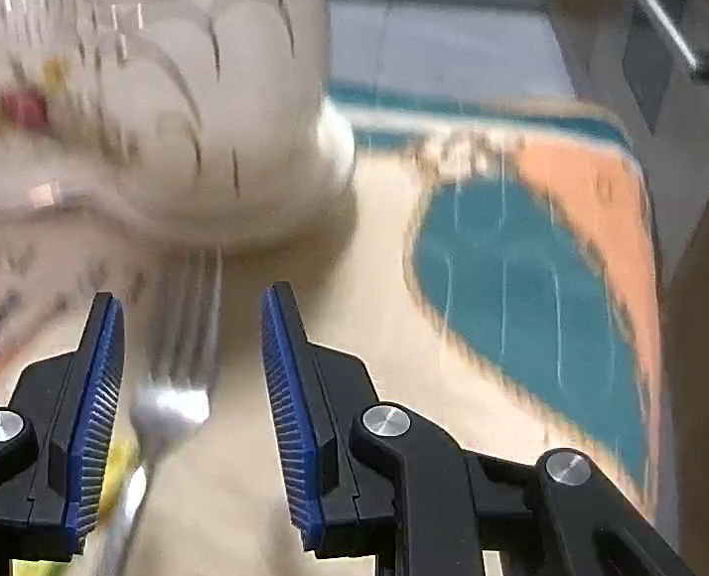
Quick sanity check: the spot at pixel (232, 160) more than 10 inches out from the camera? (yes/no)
No

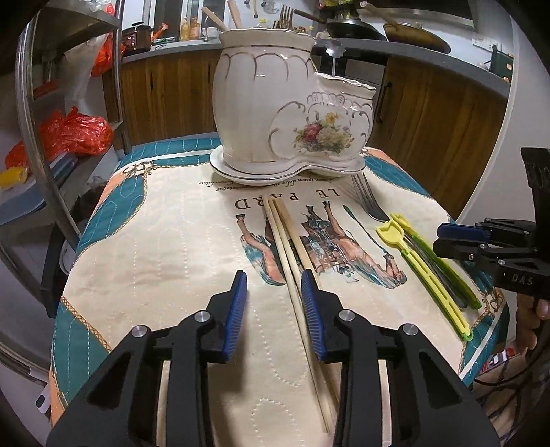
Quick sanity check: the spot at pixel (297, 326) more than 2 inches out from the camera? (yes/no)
Yes

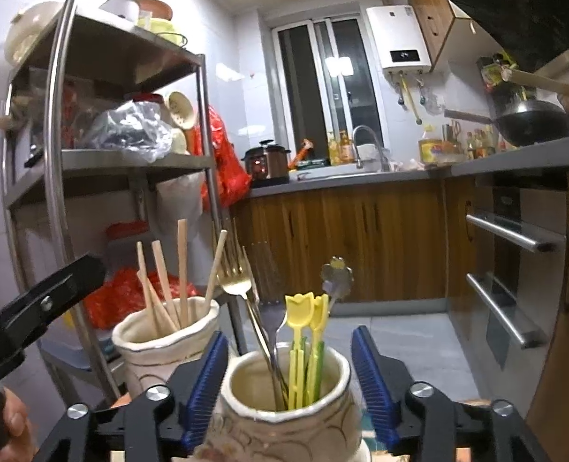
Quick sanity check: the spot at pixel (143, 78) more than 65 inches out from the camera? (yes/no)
No

